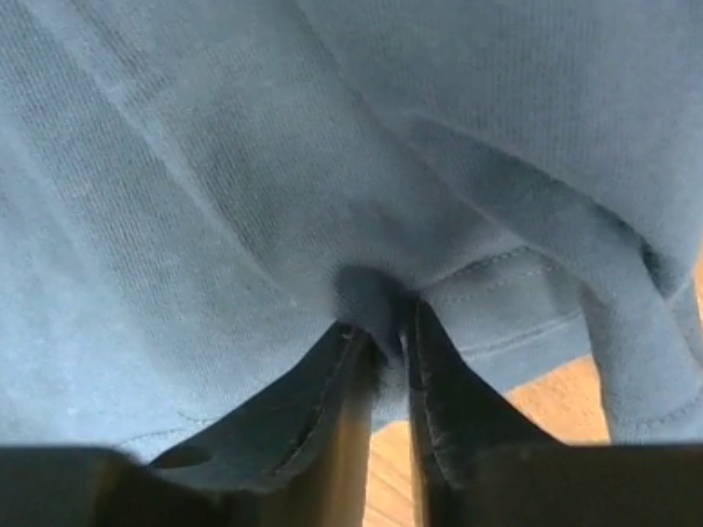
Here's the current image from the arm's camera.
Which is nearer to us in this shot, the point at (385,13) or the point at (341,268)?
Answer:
point at (385,13)
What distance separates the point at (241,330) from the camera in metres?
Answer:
0.153
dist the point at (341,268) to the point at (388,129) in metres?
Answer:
0.034
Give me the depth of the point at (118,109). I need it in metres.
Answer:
0.110
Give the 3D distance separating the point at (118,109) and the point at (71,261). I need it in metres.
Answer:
0.042
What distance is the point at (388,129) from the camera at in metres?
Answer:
0.112
